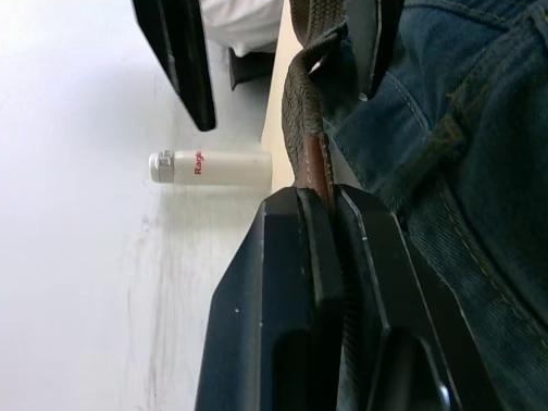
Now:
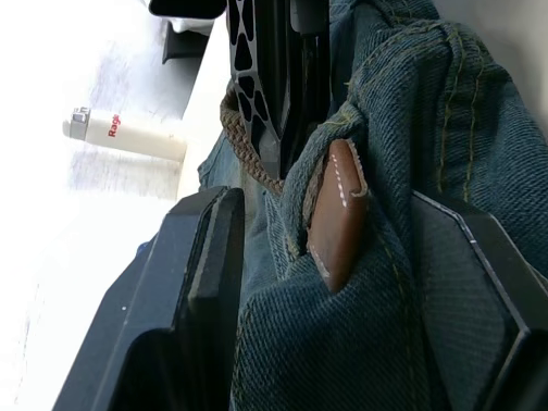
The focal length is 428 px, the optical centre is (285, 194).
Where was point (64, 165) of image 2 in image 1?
[159, 210]
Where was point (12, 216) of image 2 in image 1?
[121, 269]
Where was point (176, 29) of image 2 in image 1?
[239, 54]
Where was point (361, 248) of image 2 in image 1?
moved
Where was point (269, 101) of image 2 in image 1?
moved
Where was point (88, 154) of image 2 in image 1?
[179, 195]
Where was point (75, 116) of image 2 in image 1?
[161, 161]
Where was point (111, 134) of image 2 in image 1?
[197, 171]
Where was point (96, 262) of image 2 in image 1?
[205, 302]
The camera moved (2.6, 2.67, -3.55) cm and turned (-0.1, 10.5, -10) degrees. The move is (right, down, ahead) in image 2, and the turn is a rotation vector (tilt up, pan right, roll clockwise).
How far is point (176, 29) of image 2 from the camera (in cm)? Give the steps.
In image 1: (239, 54)
Lens distortion: small
With the camera's turn undone = (239, 54) rotated by (0.1, -10.5, 10) degrees = (184, 36)
Disparity in x = 184 − 176 = 8 px, too small to triangulate
Depth ≈ 91.1 cm
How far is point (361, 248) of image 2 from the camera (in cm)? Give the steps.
In image 1: it moved, so can't triangulate
Depth ≈ 8.7 cm
